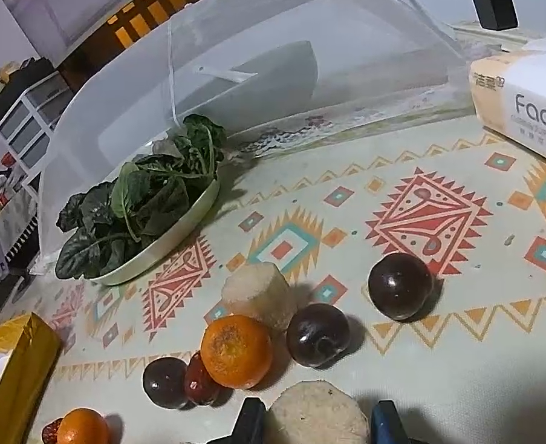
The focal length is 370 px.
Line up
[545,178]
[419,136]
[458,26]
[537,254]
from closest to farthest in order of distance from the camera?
[537,254], [545,178], [419,136], [458,26]

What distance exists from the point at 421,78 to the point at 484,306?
0.704 ft

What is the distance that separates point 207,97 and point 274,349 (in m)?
0.276

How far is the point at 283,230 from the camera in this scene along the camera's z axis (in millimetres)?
256

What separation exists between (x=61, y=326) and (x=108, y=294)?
7.9 centimetres

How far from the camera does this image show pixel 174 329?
230mm

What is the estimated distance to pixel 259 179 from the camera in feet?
1.118

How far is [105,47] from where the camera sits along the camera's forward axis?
1482mm

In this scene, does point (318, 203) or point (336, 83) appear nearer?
point (318, 203)

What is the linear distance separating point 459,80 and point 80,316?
39.6 centimetres

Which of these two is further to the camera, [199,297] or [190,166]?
[190,166]

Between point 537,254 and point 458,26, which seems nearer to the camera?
point 537,254

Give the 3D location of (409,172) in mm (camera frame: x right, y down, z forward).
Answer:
(91, -37, 242)

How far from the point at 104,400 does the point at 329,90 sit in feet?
1.018

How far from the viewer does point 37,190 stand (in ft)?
4.940

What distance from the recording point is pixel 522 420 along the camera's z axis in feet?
0.306

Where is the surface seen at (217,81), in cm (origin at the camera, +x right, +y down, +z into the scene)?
(-6.0, -15.0, 37.0)

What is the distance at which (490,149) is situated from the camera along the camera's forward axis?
0.731 ft

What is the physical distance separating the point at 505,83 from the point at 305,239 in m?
0.165

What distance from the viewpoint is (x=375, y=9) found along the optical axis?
0.942ft

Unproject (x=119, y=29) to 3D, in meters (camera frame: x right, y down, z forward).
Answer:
(-0.698, -0.907, 1.428)

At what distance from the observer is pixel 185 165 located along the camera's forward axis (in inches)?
12.89

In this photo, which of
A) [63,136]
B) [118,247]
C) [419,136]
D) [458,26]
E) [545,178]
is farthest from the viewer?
[63,136]
